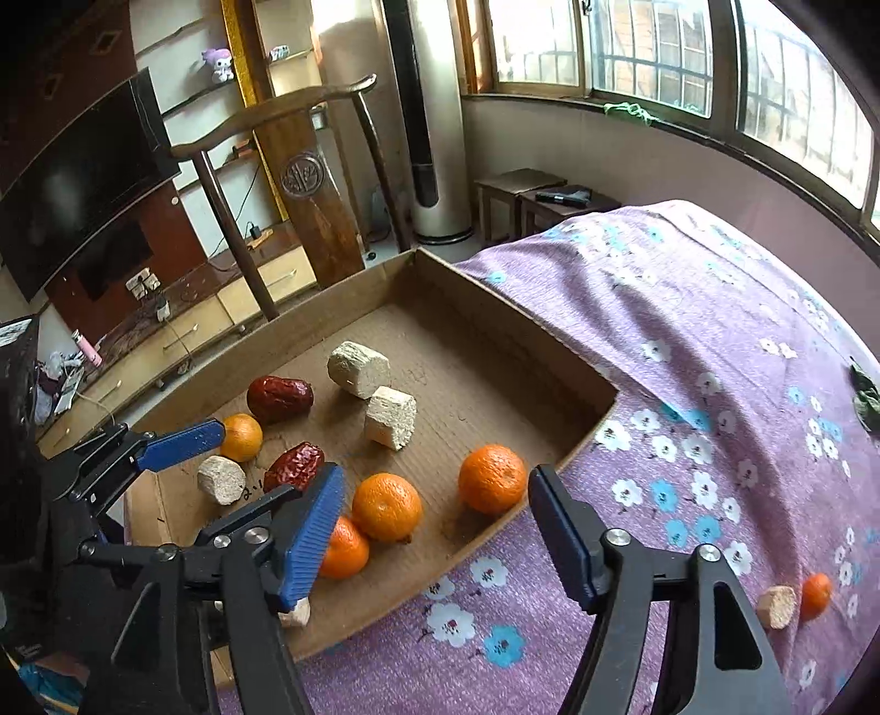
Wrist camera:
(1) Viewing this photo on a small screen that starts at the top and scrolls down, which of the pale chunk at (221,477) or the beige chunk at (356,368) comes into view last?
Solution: The pale chunk
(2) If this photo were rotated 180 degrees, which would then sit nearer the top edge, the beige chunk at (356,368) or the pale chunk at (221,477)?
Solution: The pale chunk
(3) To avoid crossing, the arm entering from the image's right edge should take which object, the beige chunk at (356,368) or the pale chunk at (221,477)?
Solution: The beige chunk
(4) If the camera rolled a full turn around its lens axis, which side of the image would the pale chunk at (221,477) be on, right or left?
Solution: Left
